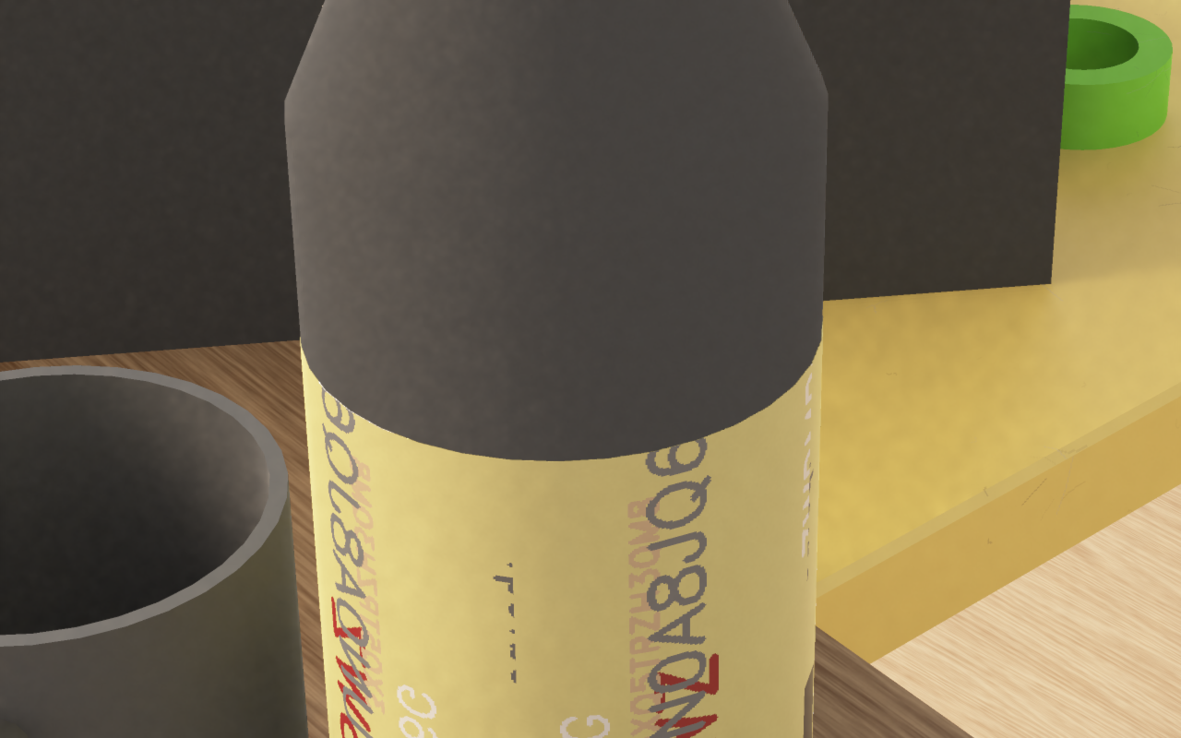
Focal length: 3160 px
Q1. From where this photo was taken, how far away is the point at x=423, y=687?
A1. About 45.5 cm.

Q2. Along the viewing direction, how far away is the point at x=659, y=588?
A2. About 44.2 cm.

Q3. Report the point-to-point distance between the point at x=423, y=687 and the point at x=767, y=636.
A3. About 5.0 cm.

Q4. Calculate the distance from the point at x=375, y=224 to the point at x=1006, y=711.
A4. About 131.1 cm.

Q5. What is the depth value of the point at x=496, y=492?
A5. About 43.2 cm.

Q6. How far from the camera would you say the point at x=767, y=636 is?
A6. About 46.0 cm.

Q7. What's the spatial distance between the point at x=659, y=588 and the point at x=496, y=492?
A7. About 2.8 cm.

